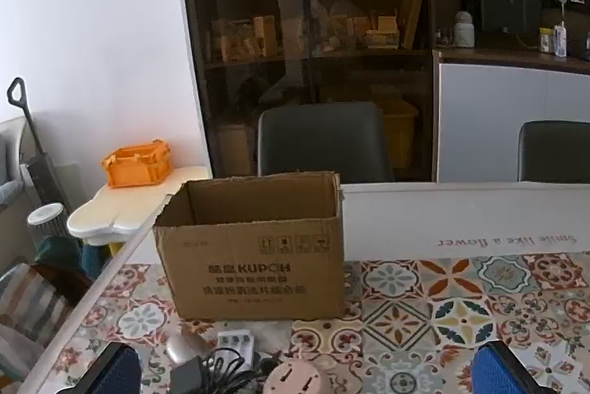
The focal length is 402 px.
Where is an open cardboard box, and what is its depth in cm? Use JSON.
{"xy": [258, 254], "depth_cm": 47.0}
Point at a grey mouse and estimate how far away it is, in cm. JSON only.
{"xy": [183, 348], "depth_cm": 45.7}
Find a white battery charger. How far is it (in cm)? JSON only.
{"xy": [234, 341], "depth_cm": 49.2}
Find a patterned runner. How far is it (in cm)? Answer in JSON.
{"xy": [494, 323], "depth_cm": 47.8}
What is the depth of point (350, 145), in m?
1.15
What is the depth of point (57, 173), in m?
1.95
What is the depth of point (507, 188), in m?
0.82
